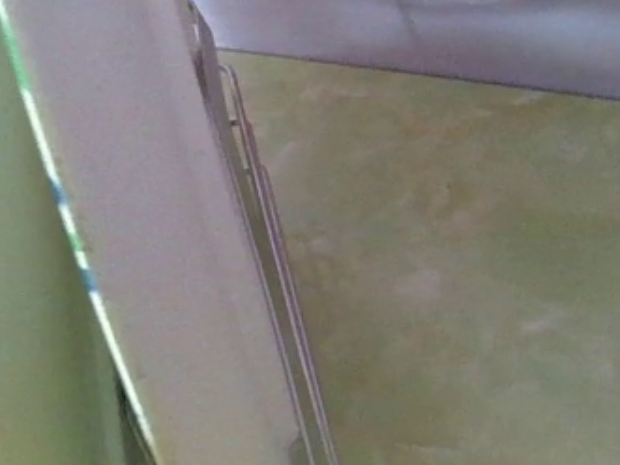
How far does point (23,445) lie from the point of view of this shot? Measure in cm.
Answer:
~8.4 centimetres.
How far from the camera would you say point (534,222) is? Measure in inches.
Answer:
~11.9 inches.
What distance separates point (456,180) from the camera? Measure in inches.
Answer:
~13.1 inches.
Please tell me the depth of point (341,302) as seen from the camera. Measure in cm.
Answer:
~31.4 centimetres.
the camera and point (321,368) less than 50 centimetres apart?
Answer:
Yes.
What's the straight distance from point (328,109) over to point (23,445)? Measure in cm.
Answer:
~33.2 centimetres.
